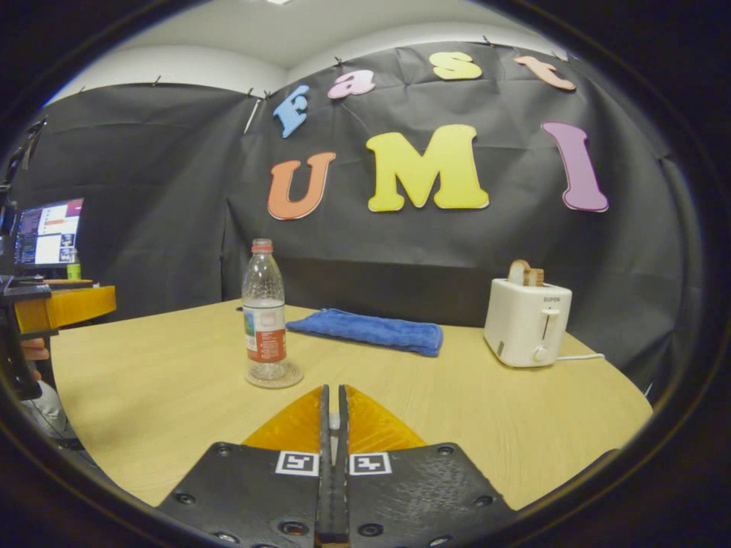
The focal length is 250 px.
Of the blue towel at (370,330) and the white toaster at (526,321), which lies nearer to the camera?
It's the white toaster.
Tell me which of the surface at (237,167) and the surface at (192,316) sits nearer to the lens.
The closer one is the surface at (192,316).
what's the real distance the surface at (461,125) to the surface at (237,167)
Around 108.6 cm, point to point.
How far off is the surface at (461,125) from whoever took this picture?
I'd say 55.7 cm.
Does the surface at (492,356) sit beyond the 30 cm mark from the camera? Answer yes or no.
Yes
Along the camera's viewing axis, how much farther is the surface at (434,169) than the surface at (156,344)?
It's 27.6 cm farther away.
